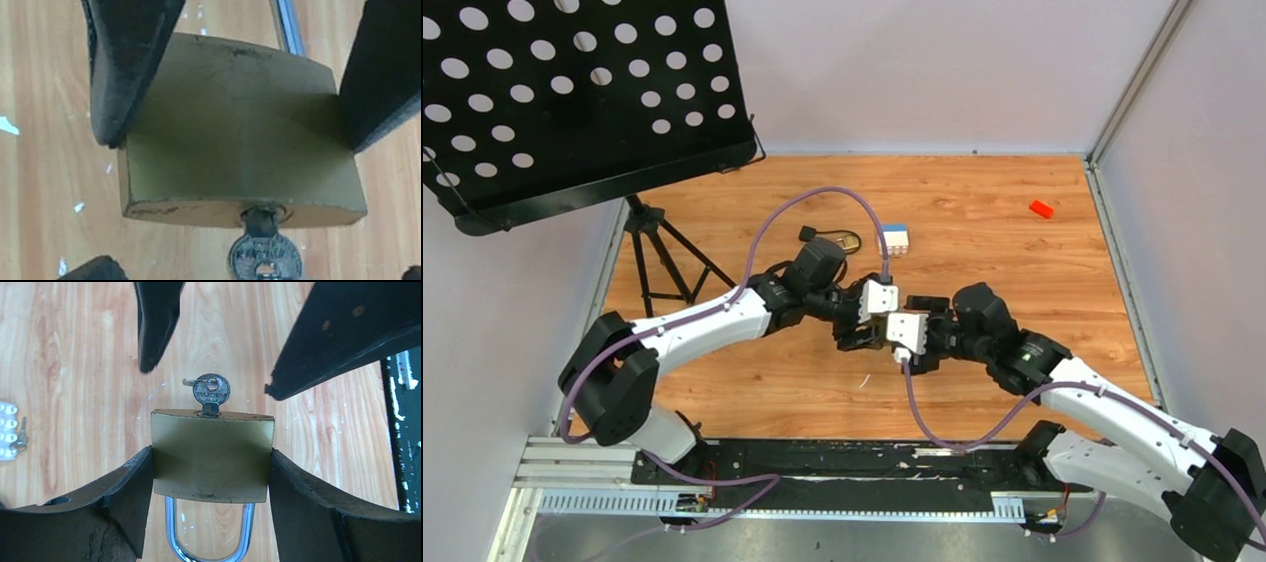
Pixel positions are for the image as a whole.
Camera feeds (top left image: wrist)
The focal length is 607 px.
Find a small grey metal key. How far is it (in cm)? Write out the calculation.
Pixel: (263, 262)
Opposite edges: (230, 270), (289, 241)
Size in the image = √((289 - 230)² + (270 - 241)²) = 66 px
Physical size ≈ 1.7 cm
Depth = focal length · physical size / size in the image = 607 · 1.7 / 66 = 15.6 cm
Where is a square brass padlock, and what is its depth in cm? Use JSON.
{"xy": [241, 148], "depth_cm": 15.1}
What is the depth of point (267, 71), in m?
0.167
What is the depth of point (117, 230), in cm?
26.6
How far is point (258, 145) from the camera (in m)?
0.154
